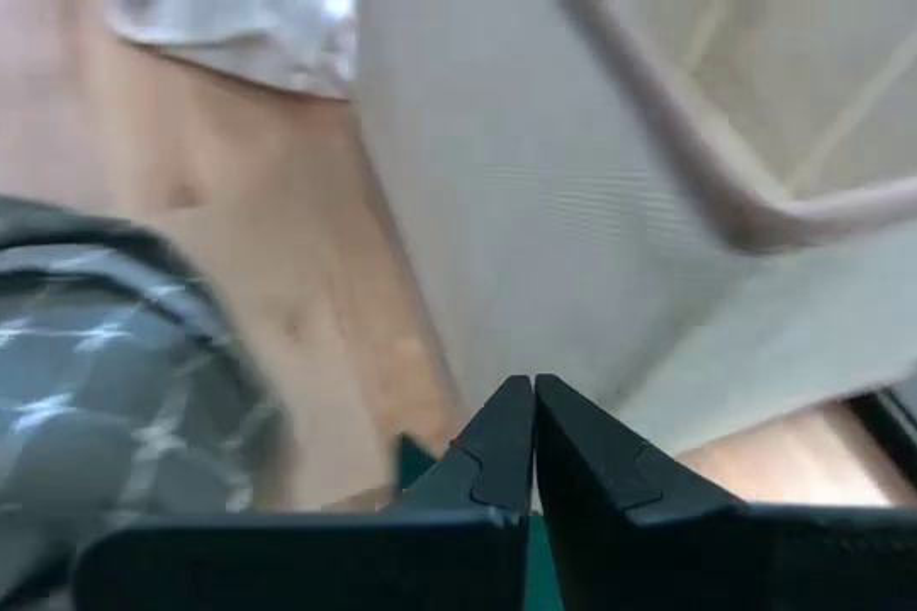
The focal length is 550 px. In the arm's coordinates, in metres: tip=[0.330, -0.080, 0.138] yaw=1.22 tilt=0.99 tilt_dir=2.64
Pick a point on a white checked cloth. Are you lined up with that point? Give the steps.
White checked cloth: at (247, 39)
Spot straight below the gripper: (425, 552)
Error right in the image ≈ -0.135 m
Error up in the image ≈ 0.274 m
Image right, in the arm's axes = (cos(yaw), sin(yaw)) = (cos(1.22), sin(1.22)) = (0.344, 0.939)
Image up, in the arm's axes = (-sin(yaw), cos(yaw)) = (-0.939, 0.344)
Move = error right × image right + error up × image up = -0.135 × (0.344, 0.939) + 0.274 × (-0.939, 0.344) = (-0.304, -0.033) m
Goal = tip + move = (0.330, -0.080) + (-0.304, -0.033) = (0.026, -0.113) m
Length of the move = √((-0.304)² + (-0.033)²) = 0.306 m
Lined up (within 0.02 m)? 0.306 ≥ 0.02, so no
